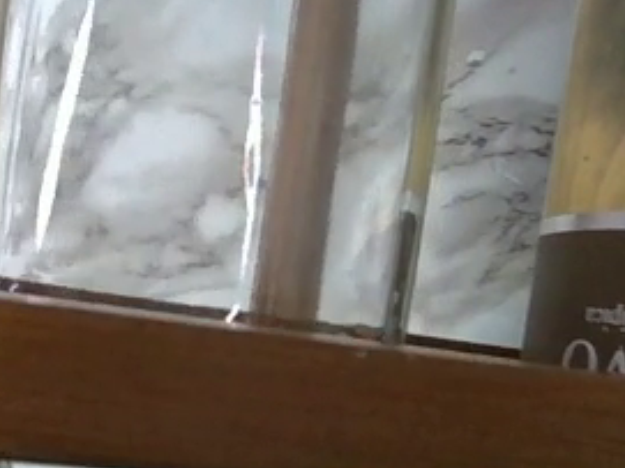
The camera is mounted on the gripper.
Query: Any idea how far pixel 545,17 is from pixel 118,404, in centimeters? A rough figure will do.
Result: approximately 22 cm
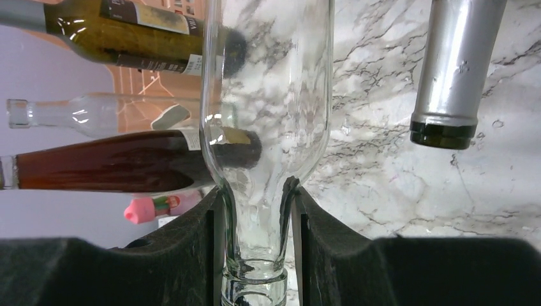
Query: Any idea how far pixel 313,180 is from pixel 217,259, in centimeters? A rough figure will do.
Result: approximately 22 cm
